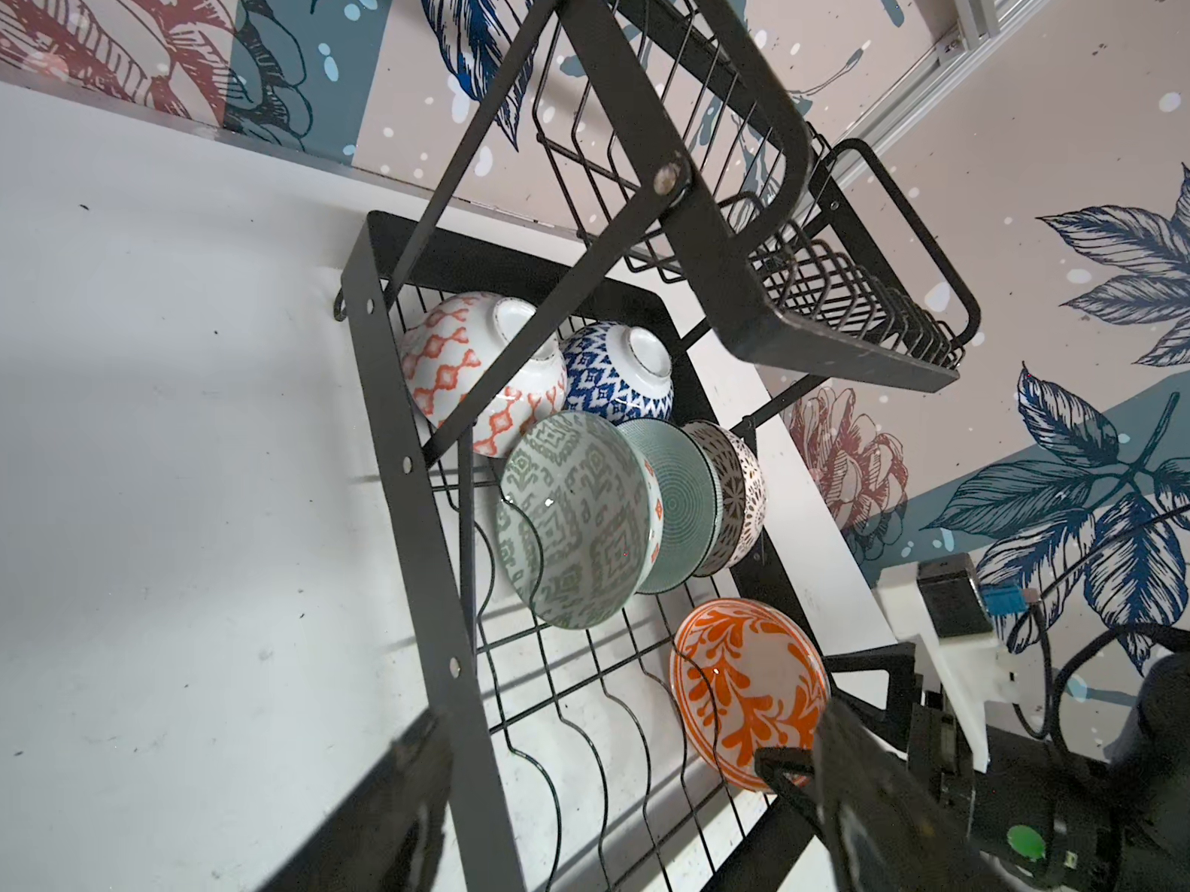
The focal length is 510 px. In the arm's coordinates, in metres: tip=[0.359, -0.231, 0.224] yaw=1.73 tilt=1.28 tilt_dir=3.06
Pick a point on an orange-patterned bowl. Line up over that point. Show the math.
Orange-patterned bowl: at (746, 666)
Going straight down, the gripper lands at: (319, 828)
Error right in the picture: about 0.229 m
Error up in the picture: about 0.097 m
Picture right, in the arm's axes = (cos(yaw), sin(yaw)) = (cos(1.73), sin(1.73)) = (-0.159, 0.987)
Picture up, in the arm's axes = (-sin(yaw), cos(yaw)) = (-0.987, -0.159)
Move = error right * picture right + error up * picture up = 0.229 * (-0.159, 0.987) + 0.097 * (-0.987, -0.159) = (-0.132, 0.211) m
New position = tip + move = (0.359, -0.231) + (-0.132, 0.211) = (0.227, -0.020) m
Distance to move = sqrt((-0.132)^2 + 0.211^2) = 0.249 m
Lined up to begin with (within 0.02 m)? 0.249 >= 0.02, so no
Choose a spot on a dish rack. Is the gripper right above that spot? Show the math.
Dish rack: at (626, 820)
Going straight down, the gripper lands at: (319, 828)
Error right in the picture: about 0.168 m
Error up in the picture: about 0.014 m
Picture right, in the arm's axes = (cos(yaw), sin(yaw)) = (cos(1.73), sin(1.73)) = (-0.159, 0.987)
Picture up, in the arm's axes = (-sin(yaw), cos(yaw)) = (-0.987, -0.159)
Move = error right * picture right + error up * picture up = 0.168 * (-0.159, 0.987) + 0.014 * (-0.987, -0.159) = (-0.041, 0.164) m
New position = tip + move = (0.359, -0.231) + (-0.041, 0.164) = (0.318, -0.067) m
Distance to move = sqrt((-0.041)^2 + 0.164^2) = 0.169 m
Lined up (within 0.02 m)? 0.169 >= 0.02, so no
